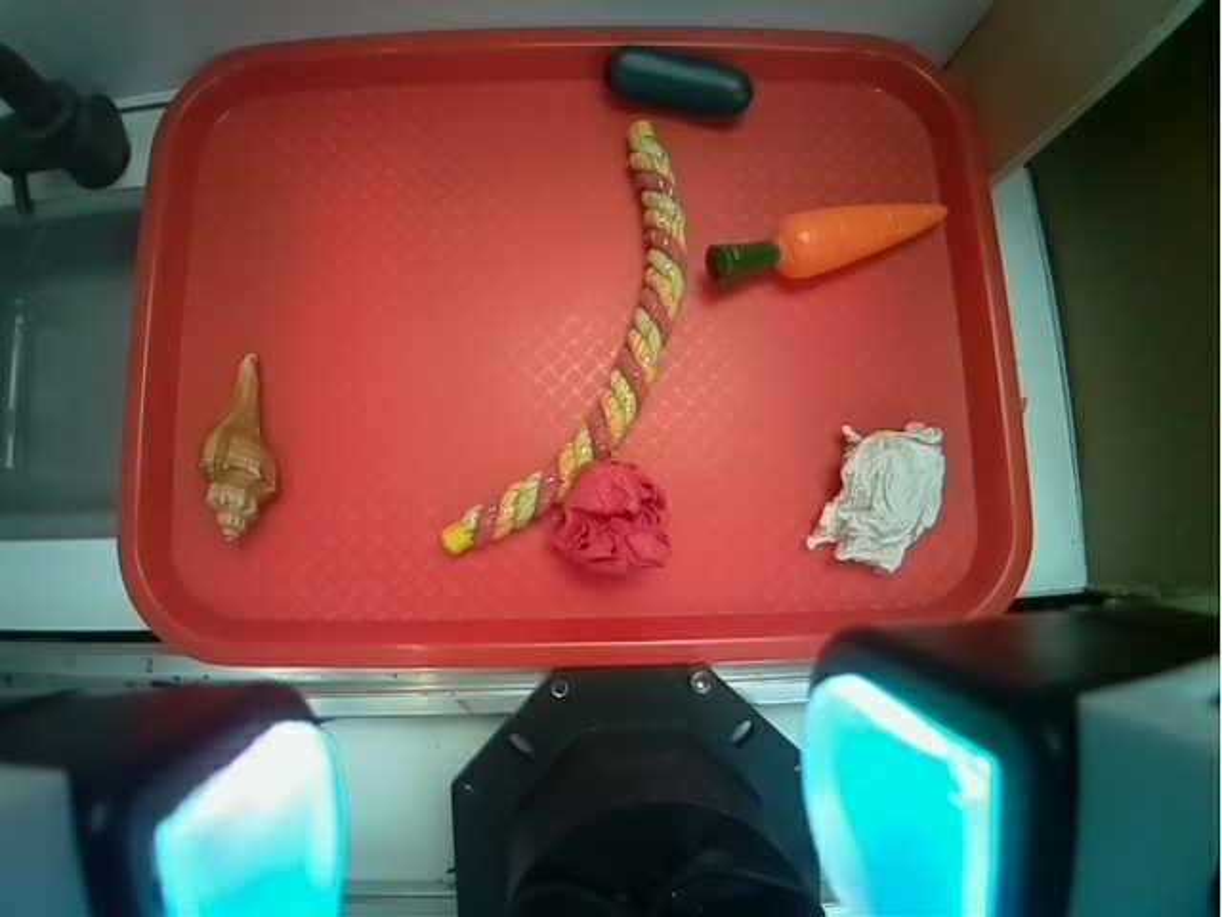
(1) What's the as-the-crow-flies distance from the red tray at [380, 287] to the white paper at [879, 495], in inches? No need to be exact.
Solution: 10 inches.
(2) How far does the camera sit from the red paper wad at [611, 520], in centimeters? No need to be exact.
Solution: 26 centimeters.
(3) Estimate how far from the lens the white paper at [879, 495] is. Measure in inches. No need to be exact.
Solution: 11 inches.
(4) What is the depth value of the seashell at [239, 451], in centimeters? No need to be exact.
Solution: 27 centimeters.
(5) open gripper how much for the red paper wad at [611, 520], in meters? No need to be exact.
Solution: 0.05 meters.
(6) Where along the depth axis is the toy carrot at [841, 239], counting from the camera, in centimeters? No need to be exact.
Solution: 28 centimeters.
